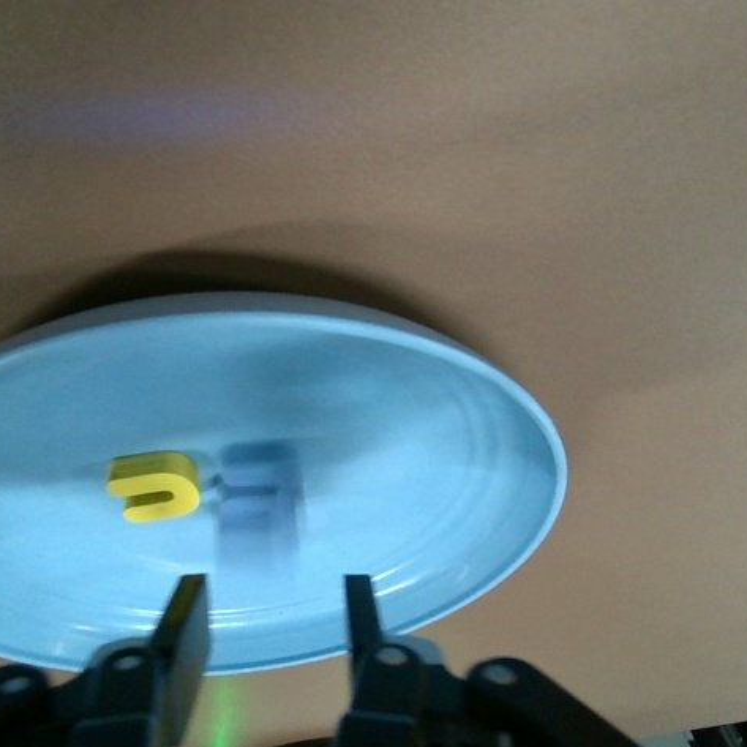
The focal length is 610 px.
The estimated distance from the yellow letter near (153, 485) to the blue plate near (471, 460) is 10cm.
